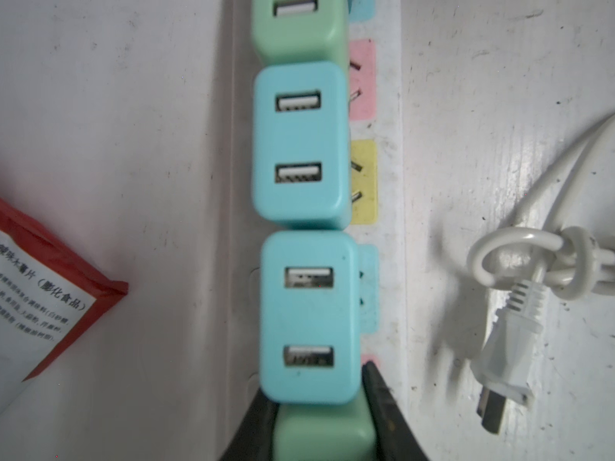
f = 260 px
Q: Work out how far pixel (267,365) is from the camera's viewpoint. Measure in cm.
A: 6.5 centimeters
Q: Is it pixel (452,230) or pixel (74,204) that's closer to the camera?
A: Pixel (452,230)
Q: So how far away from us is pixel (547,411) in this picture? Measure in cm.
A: 11.9 centimeters
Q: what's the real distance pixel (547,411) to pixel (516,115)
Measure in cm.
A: 13.6 centimeters
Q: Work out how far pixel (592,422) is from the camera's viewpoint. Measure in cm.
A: 11.5 centimeters
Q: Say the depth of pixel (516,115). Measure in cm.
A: 12.5 centimeters
